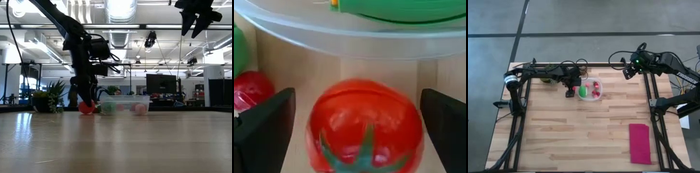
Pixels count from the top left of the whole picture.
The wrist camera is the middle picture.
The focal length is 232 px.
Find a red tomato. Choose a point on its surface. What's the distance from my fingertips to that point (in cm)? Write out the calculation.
Where the fingertips would meet: at (359, 98), depth ≈ 11.0 cm
Red tomato: at (365, 130), depth ≈ 8.9 cm
Forward = object depth − fingertip depth = 8.9 − 11.0 = -2.1 cm
Right of the fingertips ≈ 0.0 cm
Down from the fingertips ≈ 0.9 cm
Distance = √(forward² + right² + down²) = √((-2.1)² + 0.0² + 0.9²) = 2.3 cm
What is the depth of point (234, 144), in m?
0.06
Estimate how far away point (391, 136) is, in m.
0.09
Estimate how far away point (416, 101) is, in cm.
13.2
